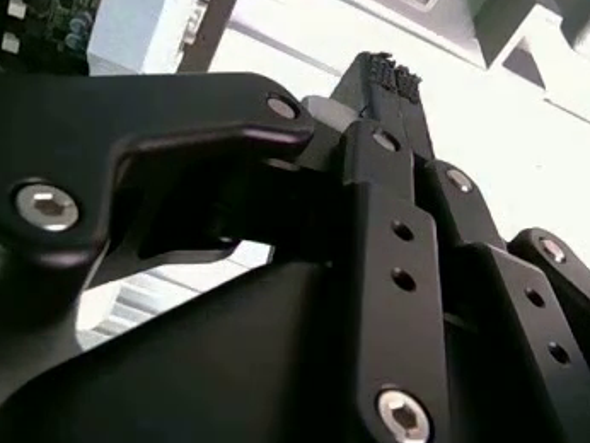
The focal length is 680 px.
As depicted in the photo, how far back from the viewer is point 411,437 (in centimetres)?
6.8

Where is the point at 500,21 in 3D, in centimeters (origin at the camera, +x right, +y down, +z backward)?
(9.9, -9.6, -32.1)

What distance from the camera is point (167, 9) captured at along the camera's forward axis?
0.602 ft

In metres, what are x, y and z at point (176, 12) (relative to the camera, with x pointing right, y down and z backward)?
(-0.037, -0.065, -0.211)

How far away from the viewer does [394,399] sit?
7.1 cm

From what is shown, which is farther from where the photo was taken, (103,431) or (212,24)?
(212,24)

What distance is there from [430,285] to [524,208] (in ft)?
1.158

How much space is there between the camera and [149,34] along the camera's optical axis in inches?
7.32

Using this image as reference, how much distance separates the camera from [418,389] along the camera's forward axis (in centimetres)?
7.4

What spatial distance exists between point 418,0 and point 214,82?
209 mm

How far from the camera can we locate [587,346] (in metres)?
0.114

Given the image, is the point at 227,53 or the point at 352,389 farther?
the point at 227,53

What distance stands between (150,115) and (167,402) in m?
0.047

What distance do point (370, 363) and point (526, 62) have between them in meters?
0.302

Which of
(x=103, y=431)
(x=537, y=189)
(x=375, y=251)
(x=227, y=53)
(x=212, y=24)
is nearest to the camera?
(x=103, y=431)

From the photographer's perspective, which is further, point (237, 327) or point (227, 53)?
point (227, 53)

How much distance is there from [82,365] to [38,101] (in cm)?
3.9

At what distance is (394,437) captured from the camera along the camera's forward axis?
0.218ft

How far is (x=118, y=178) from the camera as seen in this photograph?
0.295 ft

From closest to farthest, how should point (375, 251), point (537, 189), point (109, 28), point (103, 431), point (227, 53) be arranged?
point (103, 431)
point (375, 251)
point (109, 28)
point (227, 53)
point (537, 189)

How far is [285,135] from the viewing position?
11.5 cm

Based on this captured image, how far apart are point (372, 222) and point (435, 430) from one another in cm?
3.5

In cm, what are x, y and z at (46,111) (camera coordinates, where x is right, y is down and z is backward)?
(-3.2, -1.4, -8.9)
